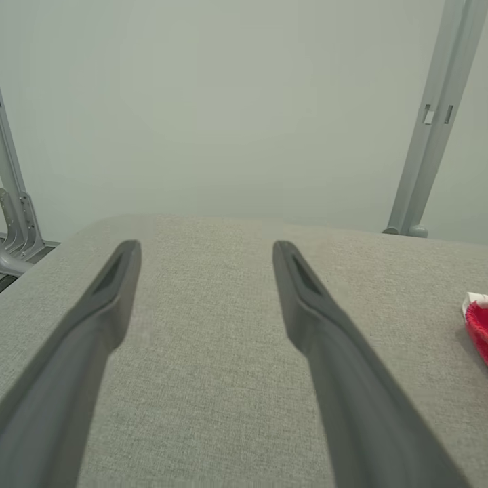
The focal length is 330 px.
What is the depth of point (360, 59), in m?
0.61
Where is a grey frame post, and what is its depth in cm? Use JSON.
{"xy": [463, 19], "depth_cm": 55.0}
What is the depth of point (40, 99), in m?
0.81
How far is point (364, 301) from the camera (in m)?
0.32
